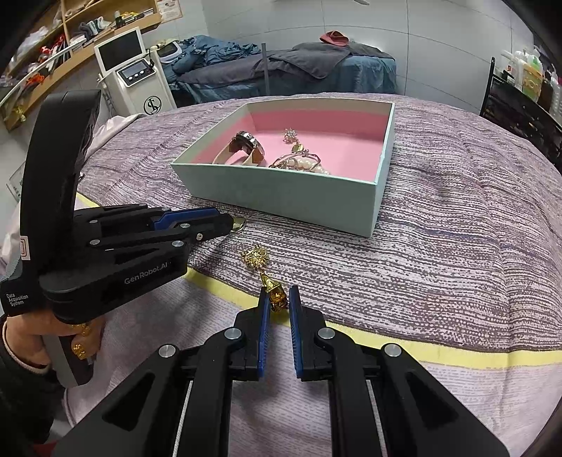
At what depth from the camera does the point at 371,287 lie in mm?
121

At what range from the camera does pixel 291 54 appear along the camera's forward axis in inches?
24.40

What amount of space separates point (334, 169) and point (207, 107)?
41.7cm

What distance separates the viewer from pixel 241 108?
25.1 centimetres

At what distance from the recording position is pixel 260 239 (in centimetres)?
16.5

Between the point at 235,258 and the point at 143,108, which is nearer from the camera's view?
the point at 235,258

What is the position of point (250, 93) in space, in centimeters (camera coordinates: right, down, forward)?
(-14.7, -69.5, 87.6)

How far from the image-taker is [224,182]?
173 millimetres

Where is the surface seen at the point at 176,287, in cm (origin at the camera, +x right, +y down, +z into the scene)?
(-8.3, 4.0, 15.4)

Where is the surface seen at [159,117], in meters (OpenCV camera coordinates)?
(-0.345, -0.338, 0.475)

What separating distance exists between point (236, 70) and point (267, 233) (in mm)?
1130

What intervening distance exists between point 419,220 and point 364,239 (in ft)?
0.165

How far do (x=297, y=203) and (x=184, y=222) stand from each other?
79 millimetres

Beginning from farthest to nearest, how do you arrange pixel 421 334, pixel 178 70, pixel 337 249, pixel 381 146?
pixel 178 70 > pixel 381 146 > pixel 337 249 > pixel 421 334

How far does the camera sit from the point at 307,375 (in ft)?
0.204

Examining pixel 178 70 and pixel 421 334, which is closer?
pixel 421 334

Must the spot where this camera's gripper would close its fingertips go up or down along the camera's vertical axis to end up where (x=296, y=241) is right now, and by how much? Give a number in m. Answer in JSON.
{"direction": "up", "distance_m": 0.033}

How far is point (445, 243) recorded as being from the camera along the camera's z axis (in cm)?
12.2

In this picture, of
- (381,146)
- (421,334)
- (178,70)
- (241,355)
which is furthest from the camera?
(178,70)

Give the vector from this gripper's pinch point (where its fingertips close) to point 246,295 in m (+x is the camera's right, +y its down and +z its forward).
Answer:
(-0.024, 0.002, 0.009)

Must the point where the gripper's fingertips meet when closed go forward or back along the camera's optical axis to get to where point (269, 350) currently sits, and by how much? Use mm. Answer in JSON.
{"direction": "back", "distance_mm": 19}

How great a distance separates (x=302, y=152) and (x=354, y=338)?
0.189 m

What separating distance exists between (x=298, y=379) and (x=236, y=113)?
0.290m

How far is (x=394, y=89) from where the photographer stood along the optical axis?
746 mm

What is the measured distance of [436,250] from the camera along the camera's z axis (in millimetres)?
123

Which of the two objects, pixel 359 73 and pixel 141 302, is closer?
pixel 141 302

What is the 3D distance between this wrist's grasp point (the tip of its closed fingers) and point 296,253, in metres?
0.033
